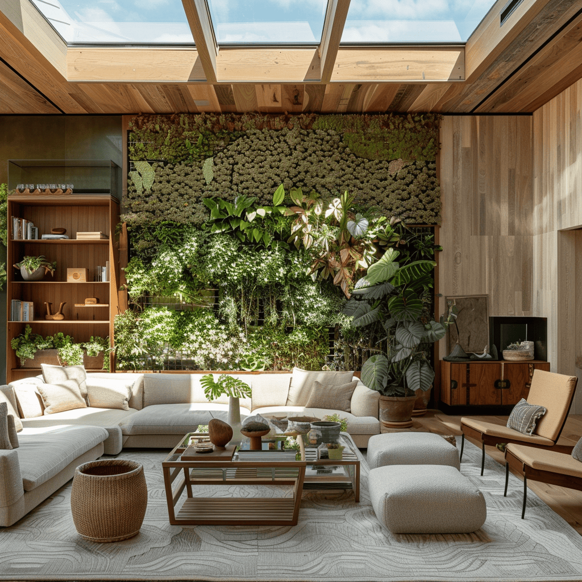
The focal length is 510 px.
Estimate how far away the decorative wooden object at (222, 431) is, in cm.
357.8
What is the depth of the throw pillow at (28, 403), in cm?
479.3
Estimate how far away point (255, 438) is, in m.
3.625
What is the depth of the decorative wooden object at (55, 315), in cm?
665.6
